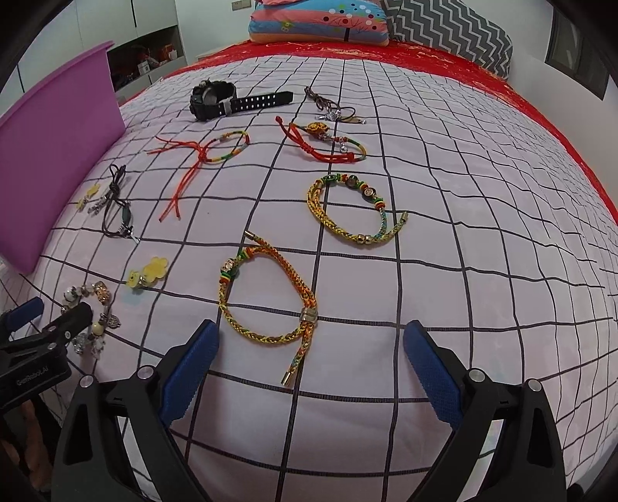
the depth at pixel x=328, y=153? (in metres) About 0.194 m from the camera.
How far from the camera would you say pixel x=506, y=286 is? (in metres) 0.122 m, roughly.
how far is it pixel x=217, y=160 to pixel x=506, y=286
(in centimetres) I get 25.5 cm.
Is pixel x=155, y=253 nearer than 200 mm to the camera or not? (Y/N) Y
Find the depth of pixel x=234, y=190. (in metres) Estimated at 0.168 m.
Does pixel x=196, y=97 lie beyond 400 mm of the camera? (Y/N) N
